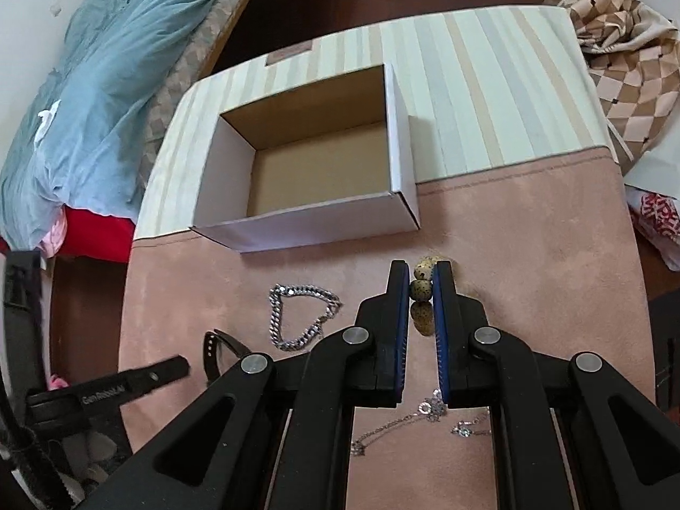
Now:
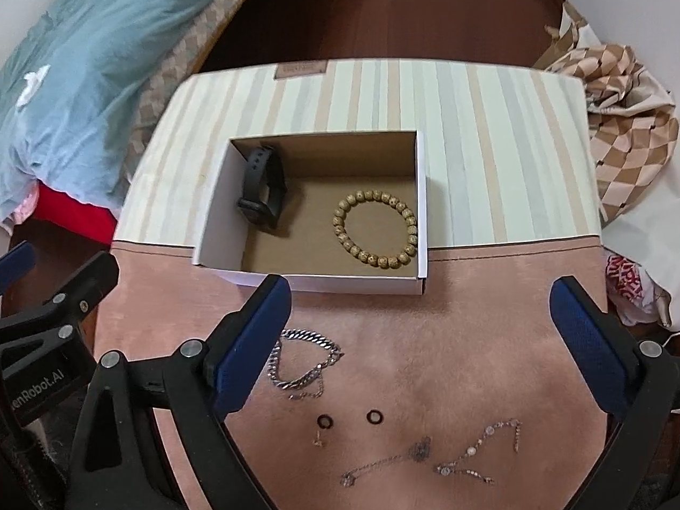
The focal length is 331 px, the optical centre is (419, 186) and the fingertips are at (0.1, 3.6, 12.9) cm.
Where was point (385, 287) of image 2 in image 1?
[370, 218]
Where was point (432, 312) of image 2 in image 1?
[430, 247]
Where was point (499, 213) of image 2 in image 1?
[492, 138]
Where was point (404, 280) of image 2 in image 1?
[379, 198]
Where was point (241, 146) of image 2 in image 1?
[230, 119]
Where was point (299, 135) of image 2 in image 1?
[279, 94]
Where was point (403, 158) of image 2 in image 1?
[381, 98]
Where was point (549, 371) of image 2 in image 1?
[573, 300]
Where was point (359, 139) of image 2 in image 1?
[333, 85]
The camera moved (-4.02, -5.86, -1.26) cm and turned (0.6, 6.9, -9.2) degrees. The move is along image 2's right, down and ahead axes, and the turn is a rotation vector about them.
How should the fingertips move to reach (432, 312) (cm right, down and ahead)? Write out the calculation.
In image 1: (430, 247)
Lens distortion: too large to triangulate
Estimated depth ≈ 26.6 cm
Right of the camera ≈ 1.1 cm
Down from the camera ≈ 10.7 cm
From the fingertips = (right, down, depth) - fingertips = (1.1, 10.7, 26.6) - (0.1, 3.6, 12.9) = (1.0, 7.1, 13.7) cm
Between the fingers? no
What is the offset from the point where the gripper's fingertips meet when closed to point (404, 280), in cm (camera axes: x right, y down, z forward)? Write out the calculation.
In image 1: (379, 198)
Lens distortion: small
With the camera's turn undone = (379, 198) rotated by (-0.6, -6.9, 9.2) degrees = (336, 192)
Parallax in y = 192 - 280 = -88 px
Pixels from centre = 192 - 186 = 6 px
Depth = (focal length · move down - pixels from centre · move ahead) / parallax = (331 · (-5.86) - 6 · (-1.26)) / (-88) = (-1939.66 - (-7.56)) / (-88) = -1932.1 / (-88) = 22.0 cm
Right of the camera ≈ -1.0 cm
Down from the camera ≈ 6.4 cm
From the fingertips = (right, down, depth) - fingertips = (-1.0, 6.4, 22.0) - (0.1, 3.6, 12.9) = (-1.1, 2.8, 9.1) cm
Between the fingers? no
